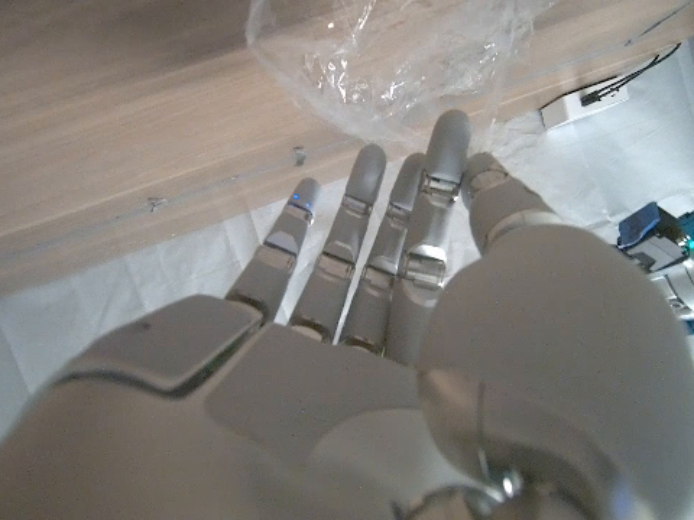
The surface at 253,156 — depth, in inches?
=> 13.7 inches, roughly.
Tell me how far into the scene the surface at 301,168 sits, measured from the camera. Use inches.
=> Close to 18.2 inches.
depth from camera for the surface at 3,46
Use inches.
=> Approximately 5.3 inches.
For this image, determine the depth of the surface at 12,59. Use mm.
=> Approximately 141 millimetres.
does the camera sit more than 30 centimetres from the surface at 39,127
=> no
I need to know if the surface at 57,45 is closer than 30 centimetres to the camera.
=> yes
